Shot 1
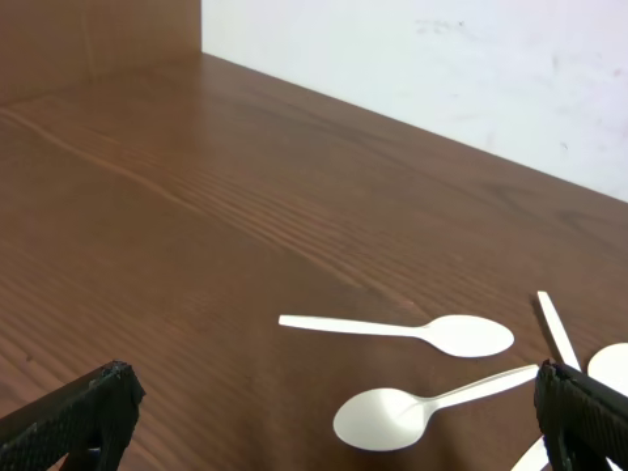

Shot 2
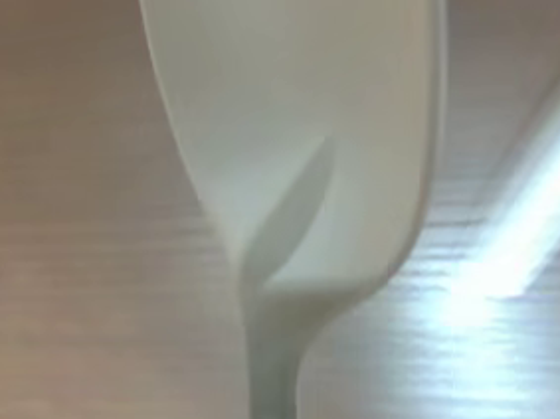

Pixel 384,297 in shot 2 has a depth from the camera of 17.6 centimetres.
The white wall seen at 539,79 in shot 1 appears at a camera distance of 50.4 centimetres.
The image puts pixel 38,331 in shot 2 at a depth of 19.1 centimetres.
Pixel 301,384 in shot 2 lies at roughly 19.3 centimetres from the camera.
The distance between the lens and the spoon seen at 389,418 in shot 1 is 24.9 centimetres.
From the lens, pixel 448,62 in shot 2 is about 14.7 centimetres away.
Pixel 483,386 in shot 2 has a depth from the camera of 18.8 centimetres.
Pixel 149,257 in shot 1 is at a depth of 33.9 centimetres.
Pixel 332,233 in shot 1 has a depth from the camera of 39.3 centimetres.
